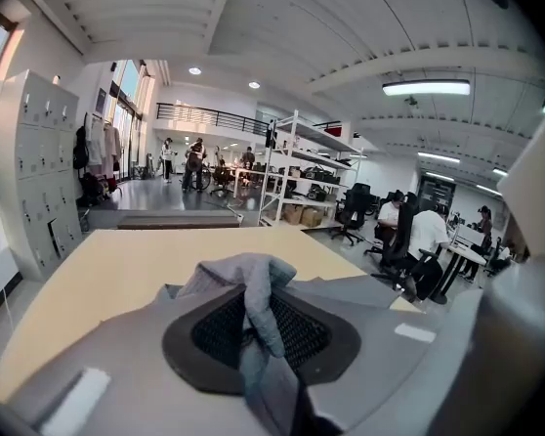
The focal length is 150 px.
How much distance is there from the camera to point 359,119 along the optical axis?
3.173 metres

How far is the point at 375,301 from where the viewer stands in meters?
0.356

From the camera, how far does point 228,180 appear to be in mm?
3493

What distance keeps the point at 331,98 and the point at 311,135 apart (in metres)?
1.170

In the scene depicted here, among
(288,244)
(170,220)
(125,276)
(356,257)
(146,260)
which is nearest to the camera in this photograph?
(125,276)

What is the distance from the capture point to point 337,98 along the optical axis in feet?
8.075

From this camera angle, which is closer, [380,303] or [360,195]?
[380,303]

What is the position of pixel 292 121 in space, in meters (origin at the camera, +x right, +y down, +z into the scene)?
(0.324, -1.425, 1.960)

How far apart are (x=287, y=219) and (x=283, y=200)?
599 millimetres

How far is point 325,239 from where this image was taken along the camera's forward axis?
2.762m

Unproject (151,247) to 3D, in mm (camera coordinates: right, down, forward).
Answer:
(-411, 106, 404)

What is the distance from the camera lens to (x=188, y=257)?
1.370 feet

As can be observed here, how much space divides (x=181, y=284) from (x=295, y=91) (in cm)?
342.1

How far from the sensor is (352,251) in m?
2.420

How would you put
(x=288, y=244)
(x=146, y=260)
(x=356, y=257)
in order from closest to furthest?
(x=146, y=260)
(x=288, y=244)
(x=356, y=257)

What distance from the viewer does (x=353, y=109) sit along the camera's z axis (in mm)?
2737

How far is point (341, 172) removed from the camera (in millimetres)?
3347

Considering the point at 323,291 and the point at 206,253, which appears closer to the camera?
the point at 323,291

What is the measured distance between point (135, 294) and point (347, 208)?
115.16 inches

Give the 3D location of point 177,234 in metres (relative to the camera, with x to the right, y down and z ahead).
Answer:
(-0.388, 0.069, 0.529)

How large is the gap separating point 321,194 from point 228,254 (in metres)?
2.728

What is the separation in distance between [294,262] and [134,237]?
62.1 cm

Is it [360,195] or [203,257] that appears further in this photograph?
[360,195]
